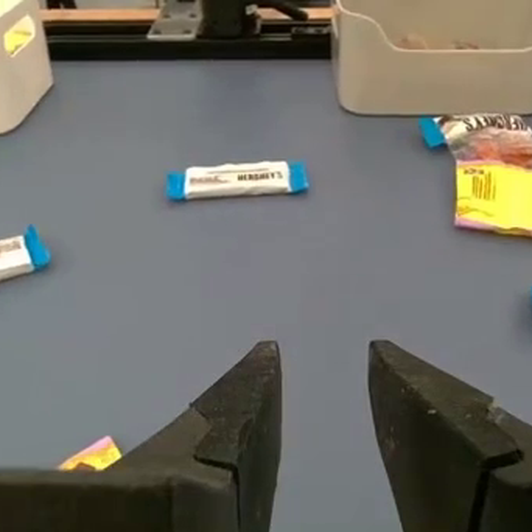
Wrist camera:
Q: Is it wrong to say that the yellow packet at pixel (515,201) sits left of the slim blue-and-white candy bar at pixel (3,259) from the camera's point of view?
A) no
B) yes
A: B) yes
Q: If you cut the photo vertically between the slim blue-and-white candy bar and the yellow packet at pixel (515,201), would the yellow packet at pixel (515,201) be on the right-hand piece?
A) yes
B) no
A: A) yes
